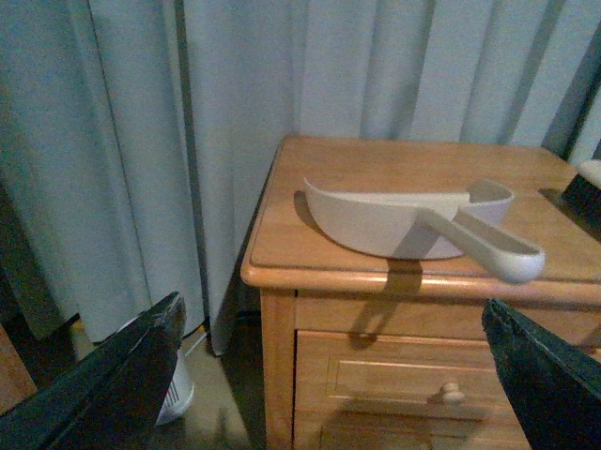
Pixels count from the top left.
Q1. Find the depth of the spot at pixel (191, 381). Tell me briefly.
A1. It's roughly 30.0 in from the lens.

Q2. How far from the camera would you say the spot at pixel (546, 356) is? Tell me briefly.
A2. It's roughly 3.1 in from the lens.

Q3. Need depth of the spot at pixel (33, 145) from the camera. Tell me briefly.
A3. 22.0 in or so.

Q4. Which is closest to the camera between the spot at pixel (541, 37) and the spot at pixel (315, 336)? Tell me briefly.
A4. It's the spot at pixel (315, 336).

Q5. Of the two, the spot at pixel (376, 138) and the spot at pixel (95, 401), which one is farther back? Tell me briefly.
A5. The spot at pixel (376, 138) is farther.

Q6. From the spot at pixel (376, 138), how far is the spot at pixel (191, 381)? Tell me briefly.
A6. About 24.0 in apart.

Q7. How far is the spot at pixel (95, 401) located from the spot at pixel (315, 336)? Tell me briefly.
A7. Approximately 14.2 in.

